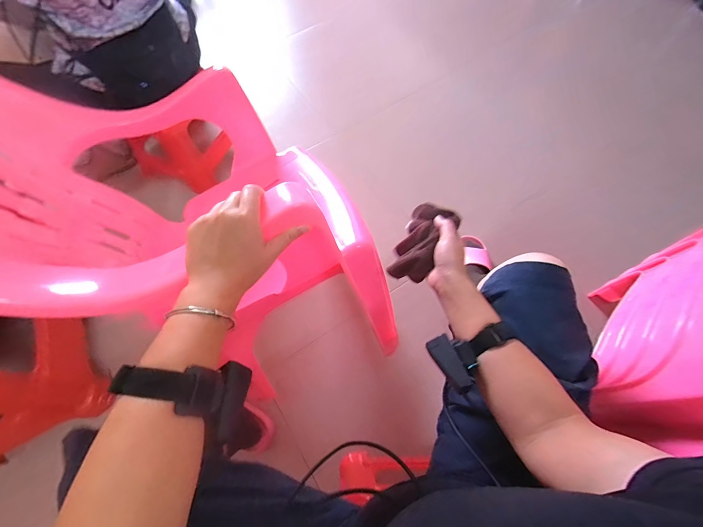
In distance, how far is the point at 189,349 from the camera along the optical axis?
26.1 centimetres

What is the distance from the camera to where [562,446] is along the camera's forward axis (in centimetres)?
31.3

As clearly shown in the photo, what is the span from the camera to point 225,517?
14.85 inches

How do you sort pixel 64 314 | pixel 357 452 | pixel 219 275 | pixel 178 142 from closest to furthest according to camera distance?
1. pixel 219 275
2. pixel 64 314
3. pixel 357 452
4. pixel 178 142

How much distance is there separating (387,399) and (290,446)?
262 mm

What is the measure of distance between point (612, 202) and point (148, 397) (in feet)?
2.32

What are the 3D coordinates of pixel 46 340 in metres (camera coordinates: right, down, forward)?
(-0.672, 0.170, 0.719)

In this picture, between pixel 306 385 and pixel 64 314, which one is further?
pixel 306 385

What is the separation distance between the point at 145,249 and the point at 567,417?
2.195 ft

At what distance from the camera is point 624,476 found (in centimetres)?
24.6

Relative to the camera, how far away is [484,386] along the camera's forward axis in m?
0.39

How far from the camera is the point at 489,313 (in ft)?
1.39

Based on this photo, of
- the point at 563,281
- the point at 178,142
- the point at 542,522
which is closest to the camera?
the point at 542,522

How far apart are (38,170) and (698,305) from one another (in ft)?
3.27

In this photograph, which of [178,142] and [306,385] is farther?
[178,142]

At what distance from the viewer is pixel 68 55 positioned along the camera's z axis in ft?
2.38

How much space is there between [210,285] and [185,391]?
0.09 meters

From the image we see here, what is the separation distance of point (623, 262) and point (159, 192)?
1.40 metres

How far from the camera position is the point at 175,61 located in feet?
2.73

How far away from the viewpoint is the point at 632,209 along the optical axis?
22.07 inches

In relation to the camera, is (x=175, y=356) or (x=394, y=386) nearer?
(x=175, y=356)

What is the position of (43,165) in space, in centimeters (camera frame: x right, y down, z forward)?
(-48.3, -15.4, 51.3)

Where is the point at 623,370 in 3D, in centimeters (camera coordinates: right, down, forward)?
(49.0, 19.2, 58.8)
